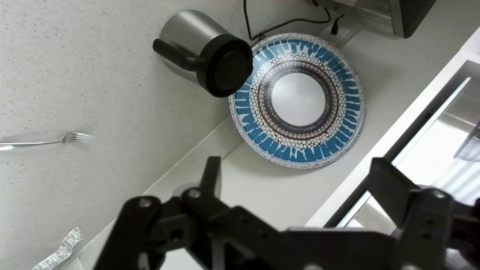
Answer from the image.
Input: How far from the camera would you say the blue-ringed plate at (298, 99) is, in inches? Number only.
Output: 33.4
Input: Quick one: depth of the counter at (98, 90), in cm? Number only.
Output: 59.0
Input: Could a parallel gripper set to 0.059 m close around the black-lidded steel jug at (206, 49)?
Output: No.
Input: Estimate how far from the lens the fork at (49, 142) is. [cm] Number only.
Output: 57.3
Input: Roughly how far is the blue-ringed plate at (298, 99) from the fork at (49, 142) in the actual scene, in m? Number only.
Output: 0.650
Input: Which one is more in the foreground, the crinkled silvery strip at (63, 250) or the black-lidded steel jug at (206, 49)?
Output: black-lidded steel jug
